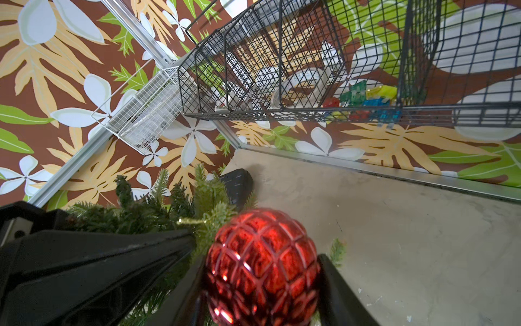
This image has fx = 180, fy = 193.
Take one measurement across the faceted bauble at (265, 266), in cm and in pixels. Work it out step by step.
True span ≈ 5.0 cm
Opposite edges: (205, 266), (320, 266)
Span in the image = 320 - 205 = 115 px
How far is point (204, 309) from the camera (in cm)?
7.4
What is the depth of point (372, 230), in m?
0.380
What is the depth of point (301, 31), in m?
0.311
